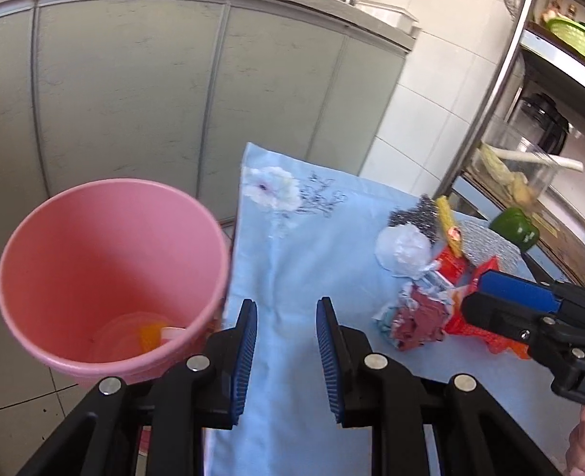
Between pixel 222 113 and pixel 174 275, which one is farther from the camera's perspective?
pixel 222 113

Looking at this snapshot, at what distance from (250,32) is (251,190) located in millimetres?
456

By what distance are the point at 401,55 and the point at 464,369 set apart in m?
1.072

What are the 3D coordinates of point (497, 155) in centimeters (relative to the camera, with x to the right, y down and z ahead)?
(50.5, -20.1, 58.1)

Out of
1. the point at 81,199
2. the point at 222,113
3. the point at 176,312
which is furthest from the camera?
the point at 222,113

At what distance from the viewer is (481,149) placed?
577 mm

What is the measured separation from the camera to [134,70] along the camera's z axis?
17.68 inches

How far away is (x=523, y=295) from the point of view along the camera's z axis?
137 millimetres

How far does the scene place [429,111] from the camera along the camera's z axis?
94.6 cm

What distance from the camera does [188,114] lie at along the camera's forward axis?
1.967 feet

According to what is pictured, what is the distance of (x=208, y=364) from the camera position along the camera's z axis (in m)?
0.077

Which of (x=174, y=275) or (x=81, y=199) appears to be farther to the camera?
(x=174, y=275)

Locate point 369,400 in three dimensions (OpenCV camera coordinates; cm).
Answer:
(2.1, 4.4, 6.9)

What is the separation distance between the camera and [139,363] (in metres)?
0.160

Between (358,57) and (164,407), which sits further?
(358,57)

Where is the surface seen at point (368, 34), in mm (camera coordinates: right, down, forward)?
(241, -633, 741)

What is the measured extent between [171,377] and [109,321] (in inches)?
15.88

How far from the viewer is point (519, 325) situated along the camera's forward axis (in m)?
0.102

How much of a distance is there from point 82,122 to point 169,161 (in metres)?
0.244

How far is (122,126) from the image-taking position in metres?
0.513

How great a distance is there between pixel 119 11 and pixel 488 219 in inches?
33.79

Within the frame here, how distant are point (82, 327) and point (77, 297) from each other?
46 mm

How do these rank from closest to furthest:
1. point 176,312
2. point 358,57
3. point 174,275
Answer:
point 174,275
point 176,312
point 358,57
